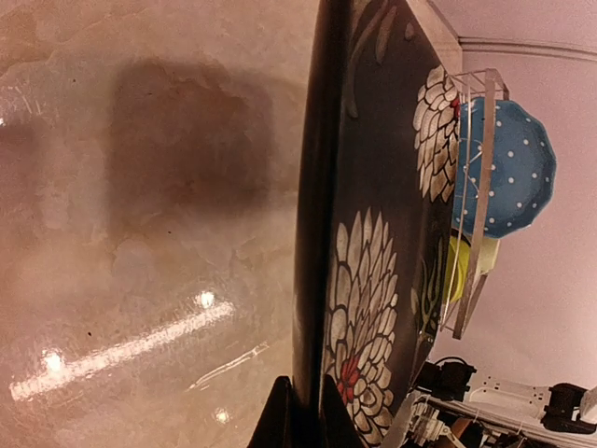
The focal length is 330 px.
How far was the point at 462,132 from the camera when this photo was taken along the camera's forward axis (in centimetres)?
39.0

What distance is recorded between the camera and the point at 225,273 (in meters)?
0.209

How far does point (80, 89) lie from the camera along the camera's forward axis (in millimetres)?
117

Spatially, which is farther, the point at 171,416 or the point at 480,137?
the point at 480,137

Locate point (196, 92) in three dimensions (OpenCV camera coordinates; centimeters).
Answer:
(-5.7, -7.3, 16.7)

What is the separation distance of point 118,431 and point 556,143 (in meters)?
0.889

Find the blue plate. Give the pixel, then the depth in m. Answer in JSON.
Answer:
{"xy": [508, 168], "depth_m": 0.393}

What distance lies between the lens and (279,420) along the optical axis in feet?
0.226

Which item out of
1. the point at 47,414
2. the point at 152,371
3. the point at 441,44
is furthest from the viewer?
the point at 441,44

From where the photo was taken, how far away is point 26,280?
0.112 meters

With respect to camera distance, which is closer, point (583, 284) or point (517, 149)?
point (517, 149)

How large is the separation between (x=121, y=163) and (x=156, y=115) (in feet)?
0.101

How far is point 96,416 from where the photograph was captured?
0.144m

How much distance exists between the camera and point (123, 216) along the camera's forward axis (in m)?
0.148

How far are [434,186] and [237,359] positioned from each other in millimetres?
187

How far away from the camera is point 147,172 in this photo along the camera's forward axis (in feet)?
0.507

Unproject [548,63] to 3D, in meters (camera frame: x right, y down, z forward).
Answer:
(0.584, -0.377, 0.555)
